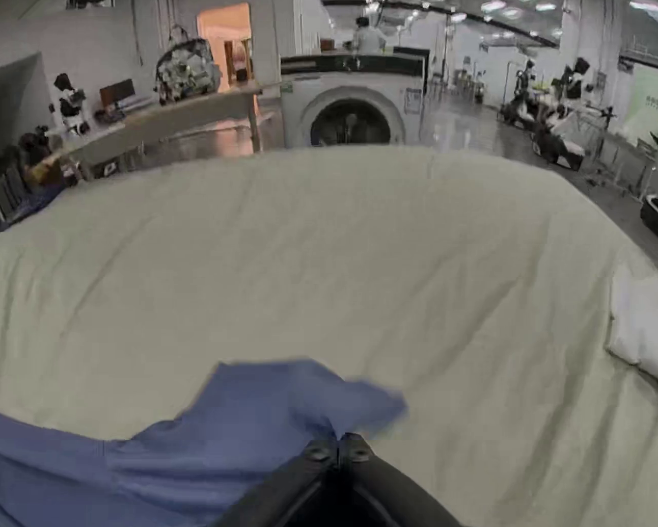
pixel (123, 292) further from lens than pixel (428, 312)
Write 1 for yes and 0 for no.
1

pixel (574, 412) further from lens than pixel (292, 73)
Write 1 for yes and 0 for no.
0

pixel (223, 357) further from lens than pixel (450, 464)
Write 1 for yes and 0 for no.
1

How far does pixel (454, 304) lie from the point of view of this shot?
28.8 centimetres.

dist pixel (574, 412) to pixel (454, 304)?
16.8 centimetres.

